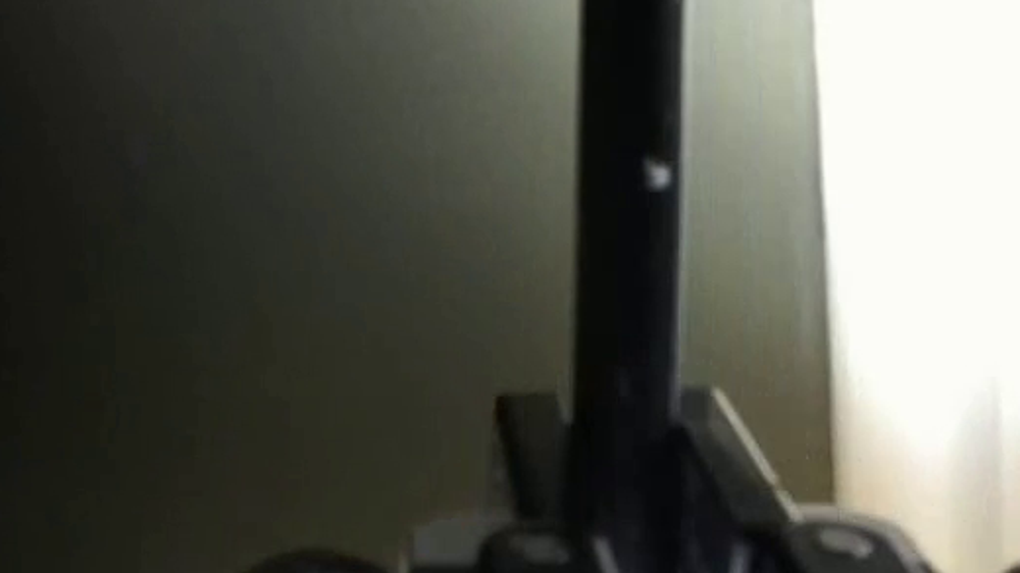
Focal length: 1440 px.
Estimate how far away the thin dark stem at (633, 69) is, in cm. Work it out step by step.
Real span ≈ 1.1 cm
Opposite edges: (580, 68), (684, 70)
Span in the image = √((684 - 580)² + (70 - 68)²) = 104 px
Depth = focal length × real span / span in the image = 1440 × 1.1 / 104 = 15.2 cm
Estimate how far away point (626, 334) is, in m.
0.148
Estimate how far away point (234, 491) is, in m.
0.618
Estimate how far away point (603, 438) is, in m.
0.148
